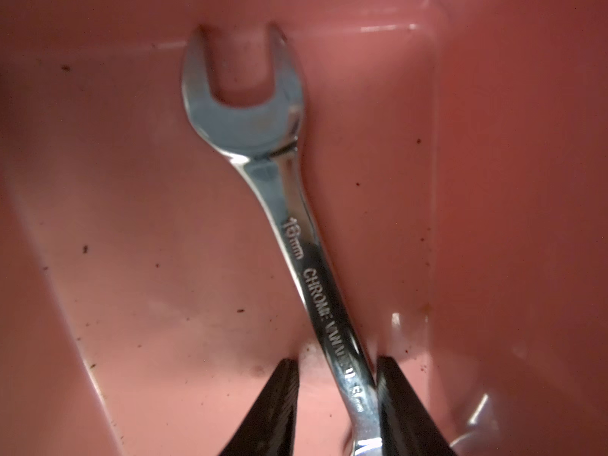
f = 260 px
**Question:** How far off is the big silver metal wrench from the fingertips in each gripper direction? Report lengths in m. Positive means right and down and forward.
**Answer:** [-0.02, -0.08, +0.01]

